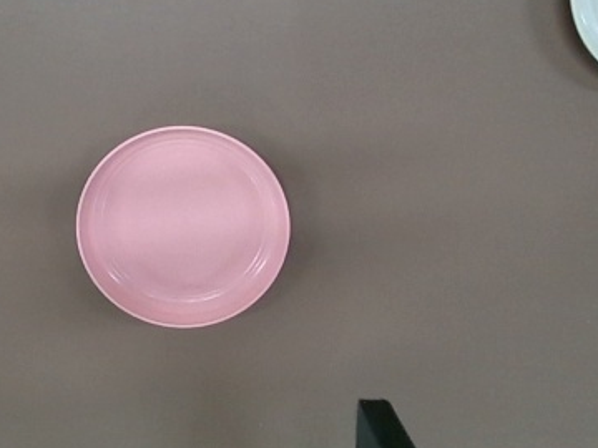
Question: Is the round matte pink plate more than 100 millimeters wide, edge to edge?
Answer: yes

